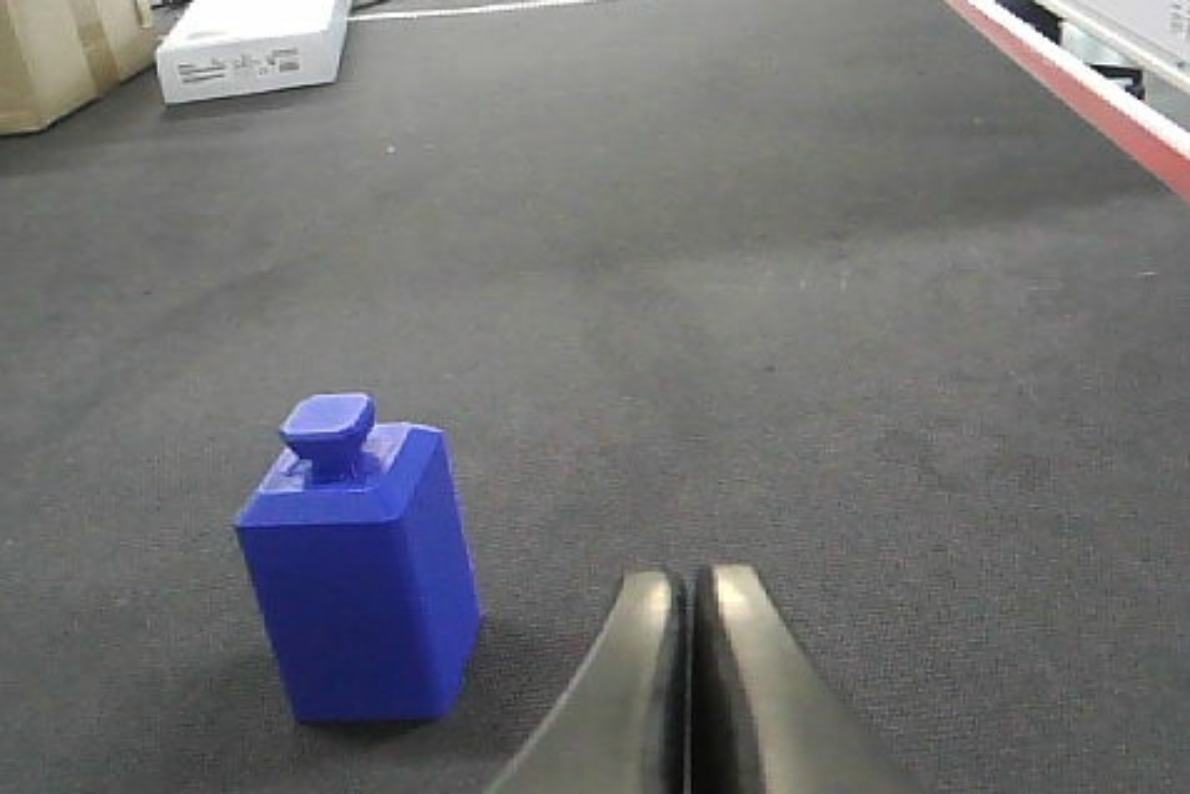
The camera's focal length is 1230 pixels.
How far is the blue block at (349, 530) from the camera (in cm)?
34.3
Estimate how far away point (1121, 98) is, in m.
0.794
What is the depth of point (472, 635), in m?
0.370
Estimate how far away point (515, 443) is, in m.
0.481
